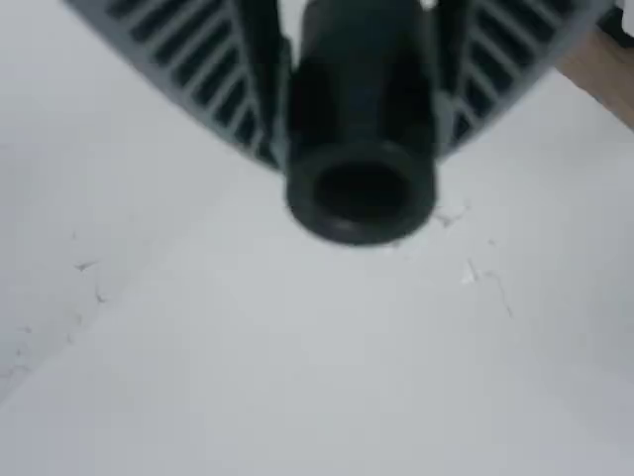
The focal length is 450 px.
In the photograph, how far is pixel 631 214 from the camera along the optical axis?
0.241 metres

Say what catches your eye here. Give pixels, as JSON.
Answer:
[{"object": "black sleeve", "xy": [362, 189]}]
